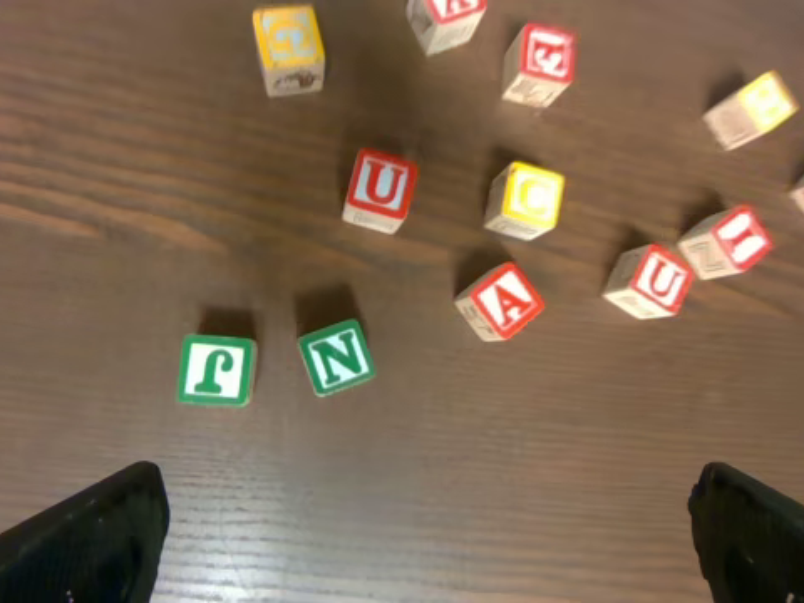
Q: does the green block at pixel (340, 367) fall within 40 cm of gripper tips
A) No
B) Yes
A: B
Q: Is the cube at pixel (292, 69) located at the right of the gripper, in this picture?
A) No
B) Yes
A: A
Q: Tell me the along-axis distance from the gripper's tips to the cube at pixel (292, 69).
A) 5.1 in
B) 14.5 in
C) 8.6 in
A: C
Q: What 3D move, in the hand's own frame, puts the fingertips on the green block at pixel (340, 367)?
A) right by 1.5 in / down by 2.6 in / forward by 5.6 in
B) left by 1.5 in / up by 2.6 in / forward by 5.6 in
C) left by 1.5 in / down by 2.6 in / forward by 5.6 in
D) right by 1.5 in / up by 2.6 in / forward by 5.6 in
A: C
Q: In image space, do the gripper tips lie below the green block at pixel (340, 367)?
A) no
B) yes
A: B
